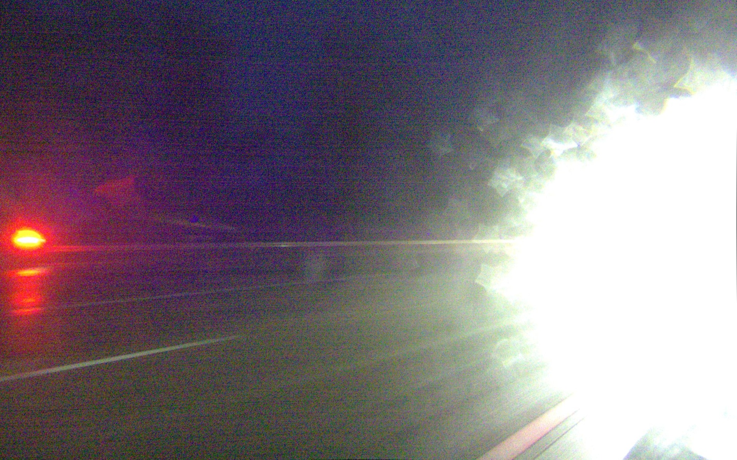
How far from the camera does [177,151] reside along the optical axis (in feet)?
119

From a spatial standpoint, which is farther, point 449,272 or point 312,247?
point 312,247

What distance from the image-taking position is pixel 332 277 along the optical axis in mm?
11204

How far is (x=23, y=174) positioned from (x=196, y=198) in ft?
51.4

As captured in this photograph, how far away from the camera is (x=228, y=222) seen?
4327 centimetres

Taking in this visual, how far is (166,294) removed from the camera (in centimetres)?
805

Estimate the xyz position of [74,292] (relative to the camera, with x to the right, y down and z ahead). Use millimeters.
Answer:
(-5828, 1305, 7689)

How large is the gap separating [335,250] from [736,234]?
78.1 meters

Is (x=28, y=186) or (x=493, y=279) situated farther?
(x=28, y=186)

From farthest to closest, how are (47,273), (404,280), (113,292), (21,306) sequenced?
(47,273), (404,280), (113,292), (21,306)

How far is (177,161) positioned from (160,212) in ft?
18.2

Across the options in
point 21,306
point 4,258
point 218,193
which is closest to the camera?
point 21,306

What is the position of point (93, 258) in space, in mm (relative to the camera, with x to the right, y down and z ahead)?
(-15246, 1791, 21497)

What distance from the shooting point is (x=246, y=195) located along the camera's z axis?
5704 centimetres

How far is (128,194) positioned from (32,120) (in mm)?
8412

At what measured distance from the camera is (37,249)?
50.0 feet

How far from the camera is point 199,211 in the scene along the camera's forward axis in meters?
43.0

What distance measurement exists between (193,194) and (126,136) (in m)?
10.8

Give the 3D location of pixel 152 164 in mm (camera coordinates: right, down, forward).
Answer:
(-18377, -5133, 33096)

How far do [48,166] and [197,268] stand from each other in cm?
3399

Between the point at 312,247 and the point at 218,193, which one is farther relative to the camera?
the point at 218,193

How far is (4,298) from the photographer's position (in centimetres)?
716

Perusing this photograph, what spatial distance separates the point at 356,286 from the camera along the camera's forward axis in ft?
30.7
